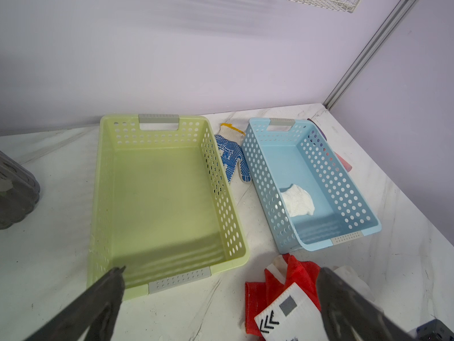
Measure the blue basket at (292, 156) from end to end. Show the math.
Physical size ≈ 29.7 cm
Edge pixels: (286, 119), (332, 245)
Size in pixels = √((332 - 286)² + (245 - 119)²) = 134 px
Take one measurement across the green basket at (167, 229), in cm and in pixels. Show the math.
Physical size ≈ 29.3 cm
Edge pixels: (168, 288), (169, 115)
Size in pixels = √((169 - 168)² + (288 - 115)²) = 173 px
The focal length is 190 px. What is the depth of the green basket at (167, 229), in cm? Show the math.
Distance = focal length × physical size / size in pixels = 190 × 29.3 / 173 = 32.2 cm
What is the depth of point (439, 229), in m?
0.588
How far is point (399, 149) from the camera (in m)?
0.646
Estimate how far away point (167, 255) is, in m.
0.330
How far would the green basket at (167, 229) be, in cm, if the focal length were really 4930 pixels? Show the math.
Distance = focal length × physical size / size in pixels = 4930 × 29.3 / 173 = 835.0 cm
